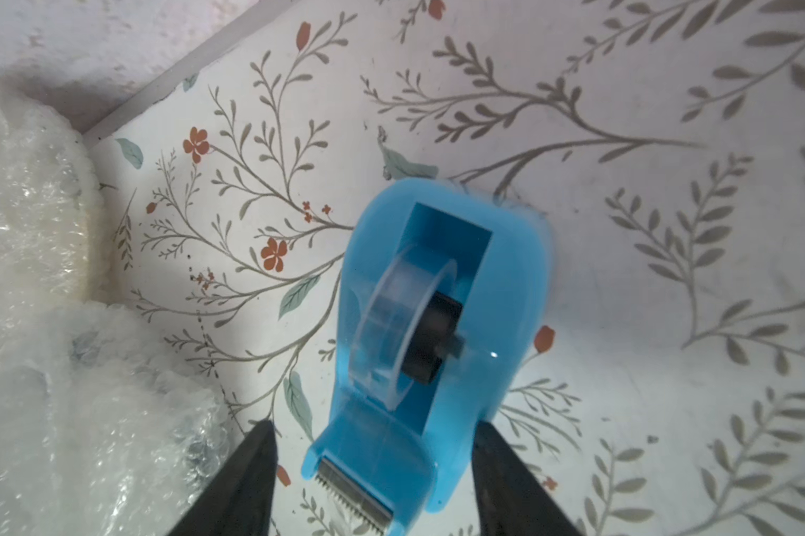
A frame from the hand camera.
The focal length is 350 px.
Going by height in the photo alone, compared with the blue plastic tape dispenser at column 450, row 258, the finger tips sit lower.
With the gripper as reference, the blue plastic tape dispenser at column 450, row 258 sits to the right.
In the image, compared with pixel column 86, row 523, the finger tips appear higher.
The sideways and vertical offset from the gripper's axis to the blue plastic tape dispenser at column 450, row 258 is 2.0 cm right and 4.1 cm up.
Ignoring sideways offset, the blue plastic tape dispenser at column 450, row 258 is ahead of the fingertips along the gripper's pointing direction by 2.2 cm.
